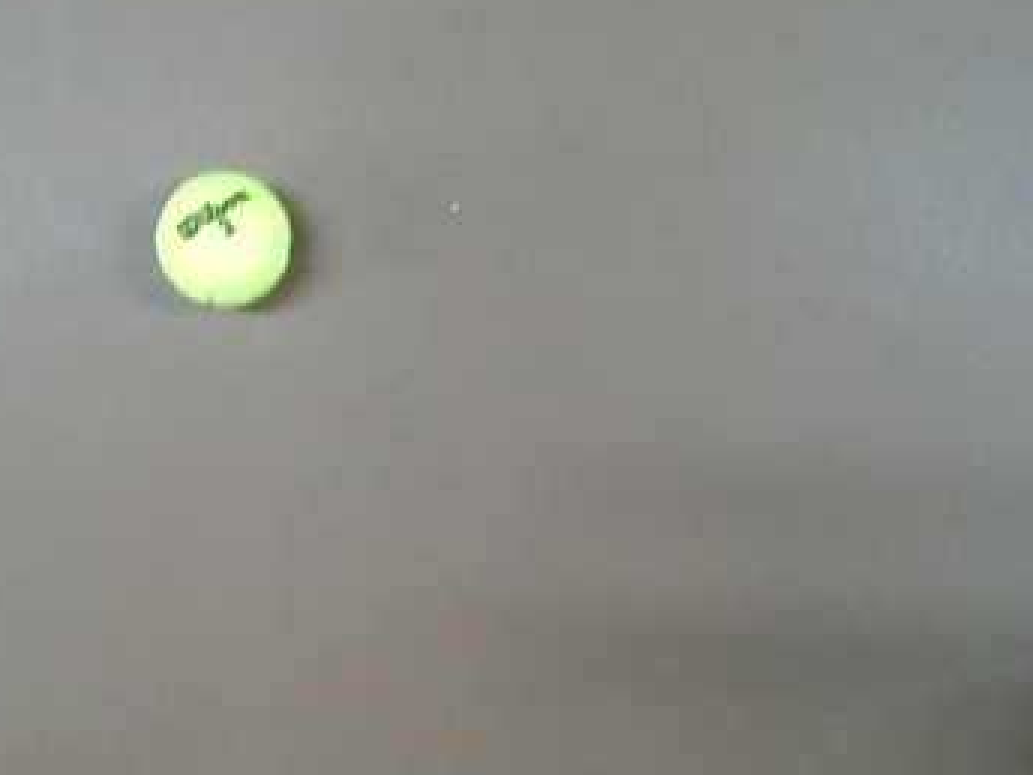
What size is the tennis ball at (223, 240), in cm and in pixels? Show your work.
Physical span ≈ 6.8 cm
Edge pixels: (223, 172), (223, 307)
Span in the image = 307 - 172 = 135 px
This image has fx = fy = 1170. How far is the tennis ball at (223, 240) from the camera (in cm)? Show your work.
Distance = focal length × physical span / span in the image = 1170 × 6.8 / 135 = 58.9 cm
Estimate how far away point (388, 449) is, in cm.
63.9
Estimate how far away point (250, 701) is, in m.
0.653
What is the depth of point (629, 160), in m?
0.620
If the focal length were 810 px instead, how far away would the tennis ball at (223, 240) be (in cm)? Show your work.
Distance = focal length × physical span / span in the image = 810 × 6.8 / 135 = 40.8 cm
